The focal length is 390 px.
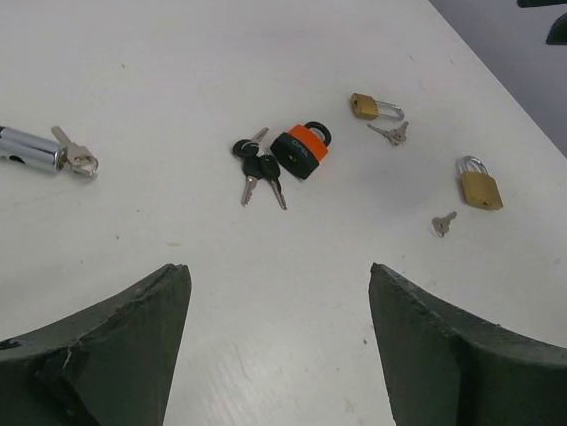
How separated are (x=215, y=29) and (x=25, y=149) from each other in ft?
0.831

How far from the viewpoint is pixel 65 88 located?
0.327m

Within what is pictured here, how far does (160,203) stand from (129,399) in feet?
0.758

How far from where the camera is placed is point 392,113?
48.4 cm

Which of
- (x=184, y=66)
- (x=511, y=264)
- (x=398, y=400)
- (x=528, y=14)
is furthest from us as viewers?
(x=528, y=14)

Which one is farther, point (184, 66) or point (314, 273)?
point (184, 66)

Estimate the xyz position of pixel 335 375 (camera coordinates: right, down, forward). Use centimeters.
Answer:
(4.0, 12.4, 29.5)

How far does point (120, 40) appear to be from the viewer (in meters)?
0.376

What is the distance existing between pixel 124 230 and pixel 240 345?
120 millimetres

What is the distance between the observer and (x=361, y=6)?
1.925ft

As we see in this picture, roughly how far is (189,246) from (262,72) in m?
0.227

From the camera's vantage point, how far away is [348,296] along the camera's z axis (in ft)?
1.097

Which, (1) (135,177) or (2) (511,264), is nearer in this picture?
(1) (135,177)

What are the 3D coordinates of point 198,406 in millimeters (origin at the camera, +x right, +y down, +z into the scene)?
(-55, 126, 249)

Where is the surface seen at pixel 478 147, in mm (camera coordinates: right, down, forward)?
(259, -87, 524)

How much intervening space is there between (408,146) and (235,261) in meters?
0.269

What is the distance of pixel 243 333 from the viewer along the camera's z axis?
284 mm

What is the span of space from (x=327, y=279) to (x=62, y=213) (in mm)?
212

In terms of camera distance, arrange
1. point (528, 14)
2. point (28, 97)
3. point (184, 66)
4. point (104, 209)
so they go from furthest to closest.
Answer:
1. point (528, 14)
2. point (184, 66)
3. point (28, 97)
4. point (104, 209)

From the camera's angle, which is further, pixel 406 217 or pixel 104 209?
pixel 406 217

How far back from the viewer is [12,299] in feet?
0.782

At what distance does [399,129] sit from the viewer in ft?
1.548

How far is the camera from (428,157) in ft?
1.547
